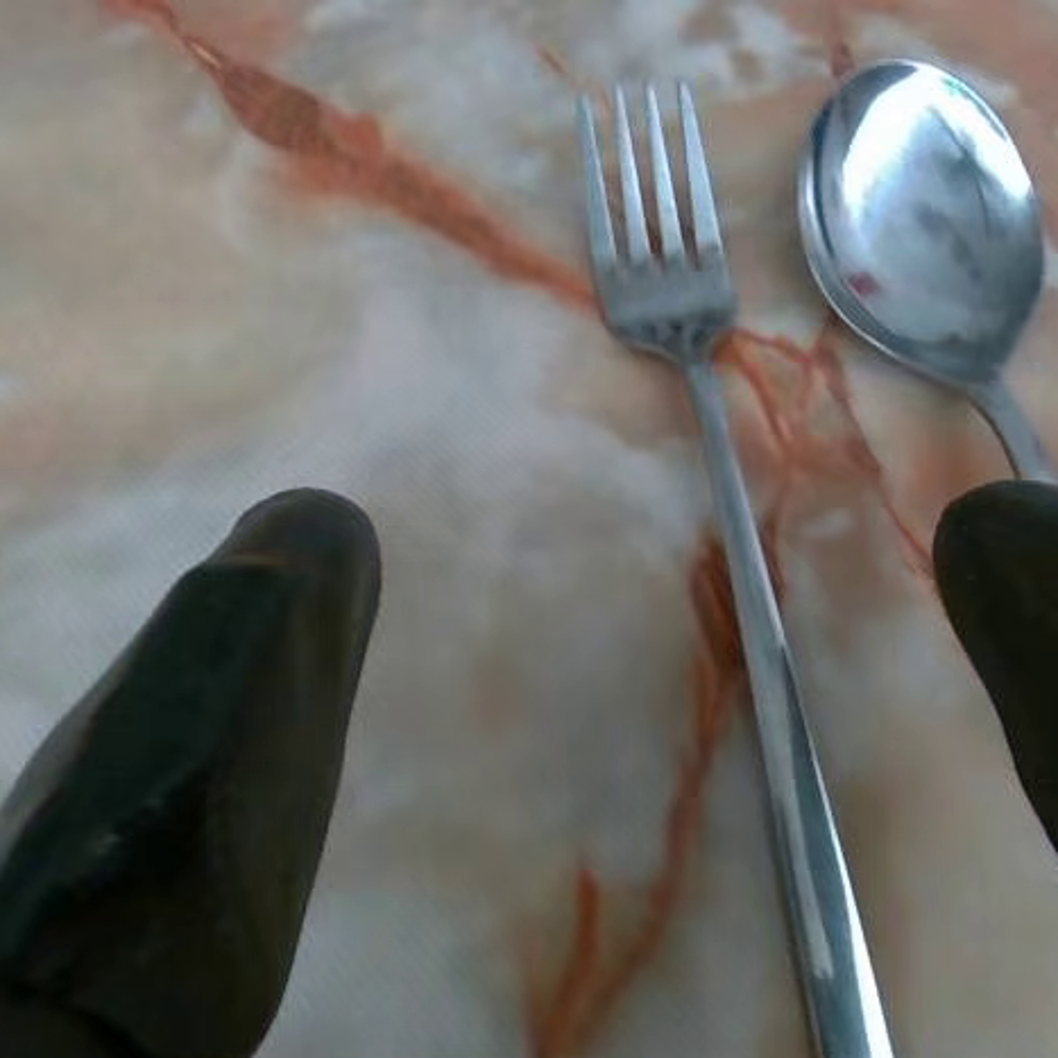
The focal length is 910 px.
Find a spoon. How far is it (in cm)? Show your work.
Position in the image: (918, 193)
Opposite edges: (816, 280), (1040, 267)
Span in pixels = sqrt((1040 - 816)^2 + (280 - 267)^2) = 224 px
Real span: about 3.8 cm
Distance from the camera = focal length * real span / span in pixels = 910 * 3.8 / 224 = 15.4 cm
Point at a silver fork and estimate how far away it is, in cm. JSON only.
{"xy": [671, 304], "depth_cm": 16.0}
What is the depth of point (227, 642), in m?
0.07
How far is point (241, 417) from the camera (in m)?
0.16
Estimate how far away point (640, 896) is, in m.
0.12
